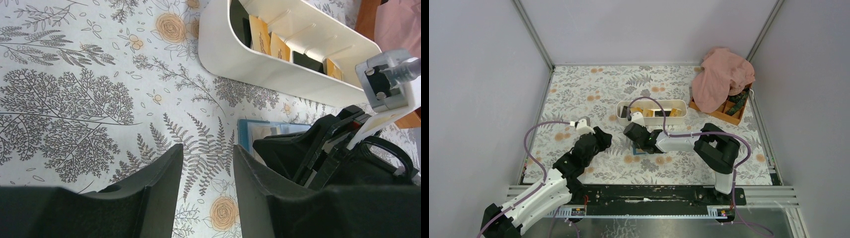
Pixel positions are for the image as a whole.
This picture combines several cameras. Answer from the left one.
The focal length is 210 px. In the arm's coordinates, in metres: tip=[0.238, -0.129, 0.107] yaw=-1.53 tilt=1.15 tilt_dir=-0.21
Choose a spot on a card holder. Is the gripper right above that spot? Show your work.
Card holder: pixel (247, 133)
Going straight down, the gripper lands at: (164, 155)
Offset right in the picture: about 0.114 m
Offset up in the picture: about 0.033 m
Picture right, in the arm's axes = (cos(yaw), sin(yaw)) = (cos(-1.53), sin(-1.53)) = (0.041, -0.999)
Picture up, in the arm's axes = (-sin(yaw), cos(yaw)) = (0.999, 0.041)
Move = offset right * picture right + offset up * picture up = 0.114 * (0.041, -0.999) + 0.033 * (0.999, 0.041) = (0.038, -0.113) m
Goal = tip + move = (0.238, -0.129) + (0.038, -0.113) = (0.276, -0.242) m
Length of the move = sqrt(0.038^2 + (-0.113)^2) = 0.119 m
Lined up (within 0.02 m)? 0.119 >= 0.02, so no
